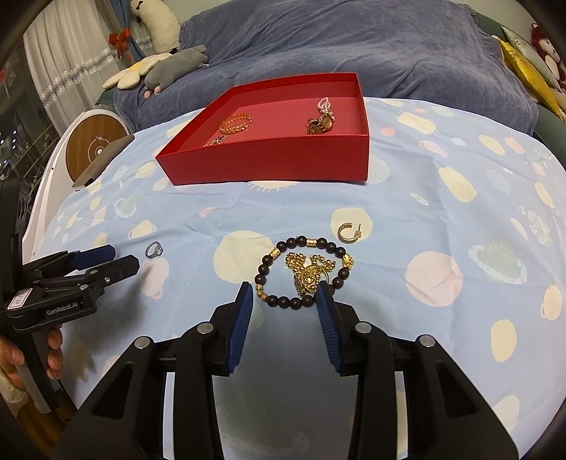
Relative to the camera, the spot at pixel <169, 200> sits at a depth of 24.1 cm.
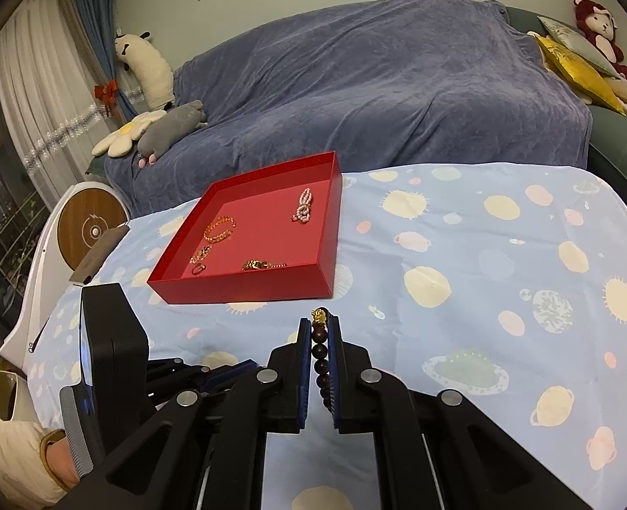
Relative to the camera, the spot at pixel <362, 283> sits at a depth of 26.3 cm.
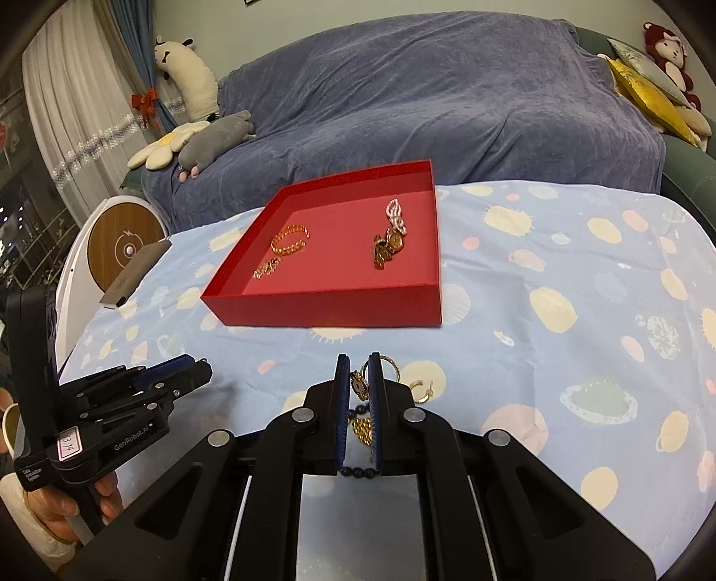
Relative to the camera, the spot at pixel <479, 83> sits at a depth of 79.5 cm.
